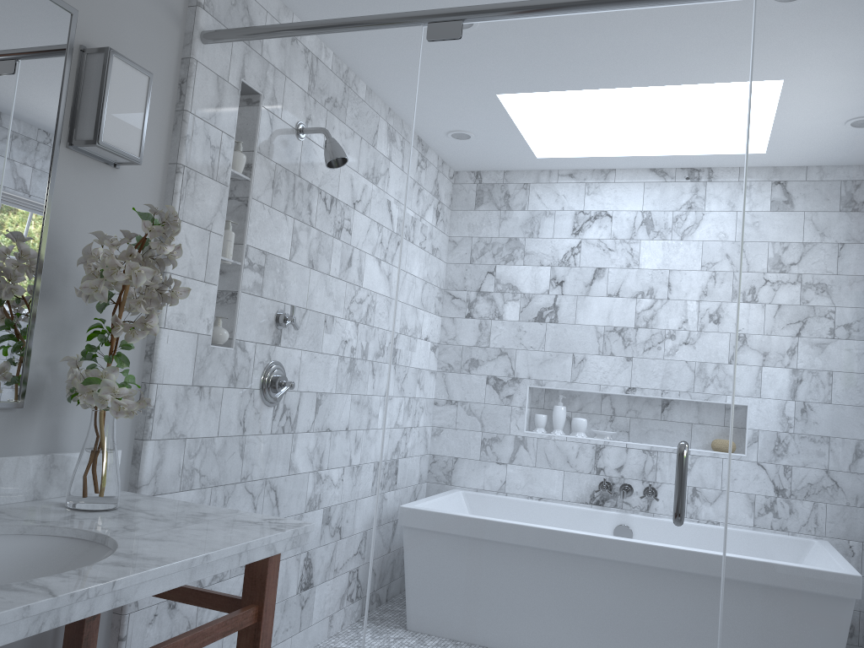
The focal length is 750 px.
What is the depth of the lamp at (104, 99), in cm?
193.8
